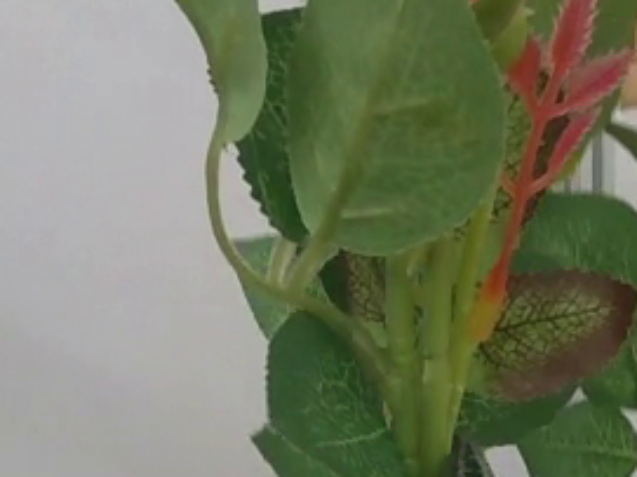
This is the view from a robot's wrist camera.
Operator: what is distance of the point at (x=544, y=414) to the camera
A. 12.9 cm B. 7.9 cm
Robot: A
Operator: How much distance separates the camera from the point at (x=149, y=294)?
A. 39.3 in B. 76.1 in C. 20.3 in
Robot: C
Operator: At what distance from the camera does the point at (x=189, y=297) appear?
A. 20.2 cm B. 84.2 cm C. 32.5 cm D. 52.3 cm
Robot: D
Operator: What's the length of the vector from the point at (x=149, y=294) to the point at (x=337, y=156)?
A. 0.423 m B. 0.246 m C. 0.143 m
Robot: A
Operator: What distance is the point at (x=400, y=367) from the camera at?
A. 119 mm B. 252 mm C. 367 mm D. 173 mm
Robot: A
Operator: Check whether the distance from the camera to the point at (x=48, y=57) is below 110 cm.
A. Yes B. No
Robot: A
